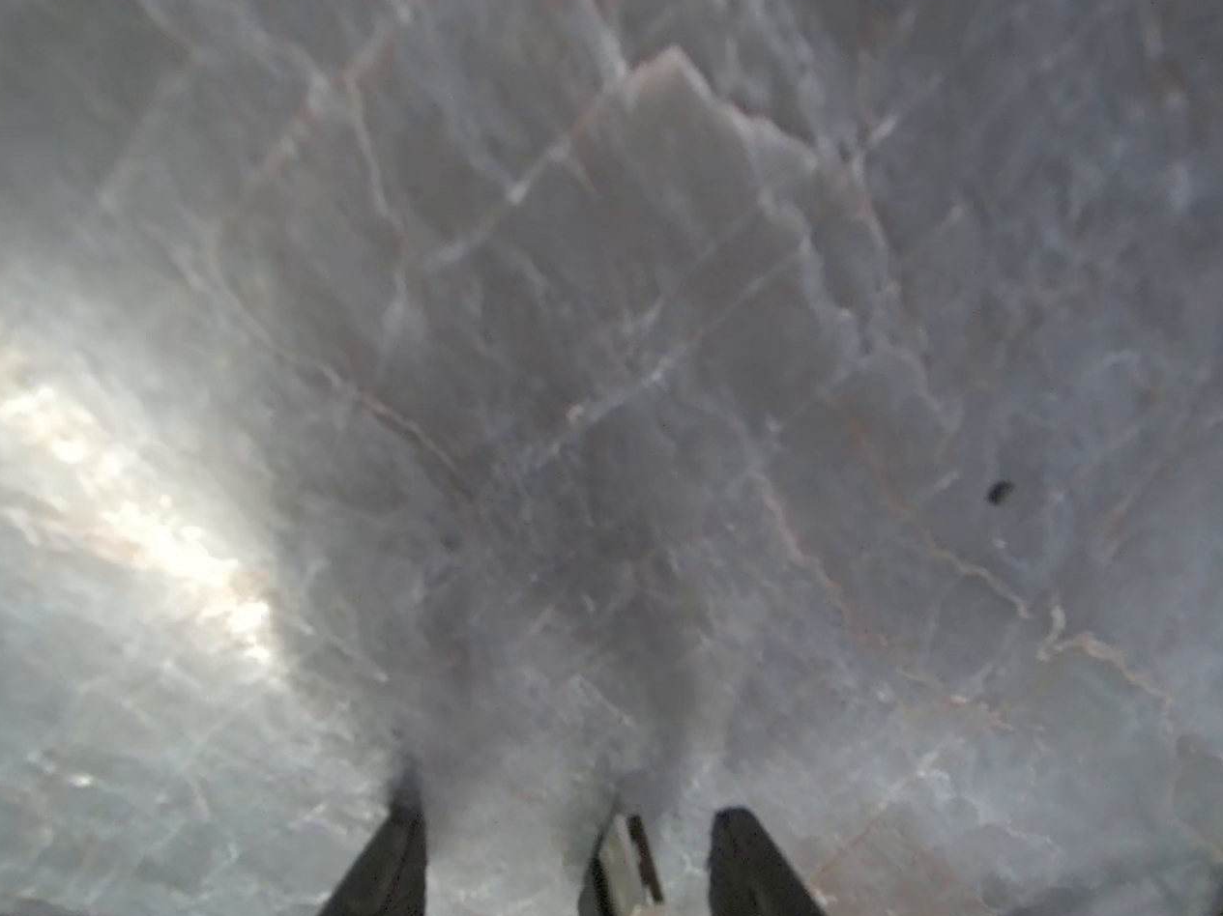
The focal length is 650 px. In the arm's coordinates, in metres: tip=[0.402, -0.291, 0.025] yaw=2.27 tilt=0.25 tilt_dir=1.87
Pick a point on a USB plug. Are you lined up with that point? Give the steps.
USB plug: pixel (622, 875)
Going straight down, the gripper lands at: (545, 806)
Gap right in the image ≈ 0.010 m
Gap up in the image ≈ -0.006 m
Image right, in the arm's axes = (cos(yaw), sin(yaw)) = (cos(2.27), sin(2.27)) = (-0.644, 0.765)
Image up, in the arm's axes = (-sin(yaw), cos(yaw)) = (-0.765, -0.644)
Move = gap right * image right + gap up * image up = 0.010 * (-0.644, 0.765) + (-0.006) * (-0.765, -0.644) = (-0.002, 0.012) m
New position = tip + move = (0.402, -0.291) + (-0.002, 0.012) = (0.400, -0.279) m
Length of the move = sqrt((-0.002)^2 + 0.012^2) = 0.012 m
Lined up (within 0.02 m)? 0.012 < 0.02, so yes
